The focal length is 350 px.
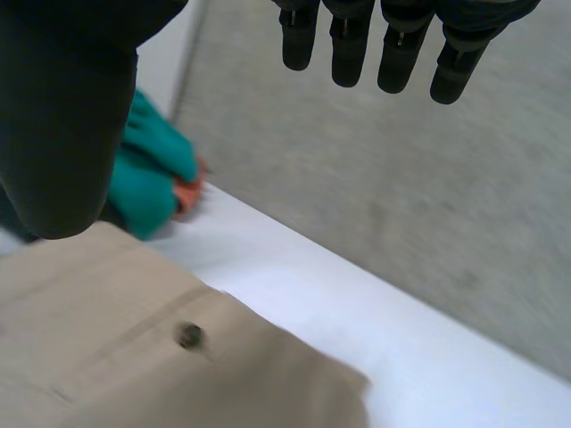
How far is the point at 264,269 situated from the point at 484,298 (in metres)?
0.356

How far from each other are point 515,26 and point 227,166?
60.1 cm

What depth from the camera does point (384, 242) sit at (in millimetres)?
641

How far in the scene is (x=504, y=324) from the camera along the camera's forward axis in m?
0.543

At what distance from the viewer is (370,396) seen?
32.3 cm

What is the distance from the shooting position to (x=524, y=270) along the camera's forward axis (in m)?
0.527

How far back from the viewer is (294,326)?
0.390 metres

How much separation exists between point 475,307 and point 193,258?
1.480 ft

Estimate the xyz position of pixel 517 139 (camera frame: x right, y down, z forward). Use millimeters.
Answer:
(354, -108, 525)

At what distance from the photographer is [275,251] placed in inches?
23.17

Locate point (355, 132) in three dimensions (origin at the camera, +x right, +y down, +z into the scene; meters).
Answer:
(0.138, -0.148, 0.663)

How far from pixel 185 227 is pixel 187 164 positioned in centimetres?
9.8

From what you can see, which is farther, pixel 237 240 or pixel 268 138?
pixel 268 138

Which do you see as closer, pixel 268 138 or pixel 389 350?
pixel 389 350

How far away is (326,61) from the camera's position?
687mm

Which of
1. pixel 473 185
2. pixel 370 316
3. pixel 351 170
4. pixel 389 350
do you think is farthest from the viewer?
pixel 351 170

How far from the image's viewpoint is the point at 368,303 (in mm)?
517

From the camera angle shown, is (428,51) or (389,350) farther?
(428,51)

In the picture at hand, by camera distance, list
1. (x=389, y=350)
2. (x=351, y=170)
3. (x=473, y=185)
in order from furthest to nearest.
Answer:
(x=351, y=170), (x=473, y=185), (x=389, y=350)

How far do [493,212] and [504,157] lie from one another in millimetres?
86

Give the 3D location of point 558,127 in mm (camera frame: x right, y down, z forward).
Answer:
(396, -119, 498)

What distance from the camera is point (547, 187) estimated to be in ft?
1.665

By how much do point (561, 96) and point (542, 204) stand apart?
15.5 cm
